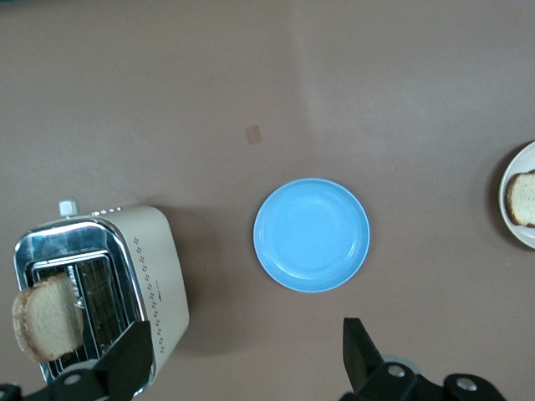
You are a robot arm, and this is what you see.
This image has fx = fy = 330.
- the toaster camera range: 405mm
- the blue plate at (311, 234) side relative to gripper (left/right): right
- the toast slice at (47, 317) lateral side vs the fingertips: left
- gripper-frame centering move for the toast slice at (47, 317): left: 263mm and down: 96mm
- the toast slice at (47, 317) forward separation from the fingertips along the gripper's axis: 221mm
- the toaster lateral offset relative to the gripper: left: 184mm
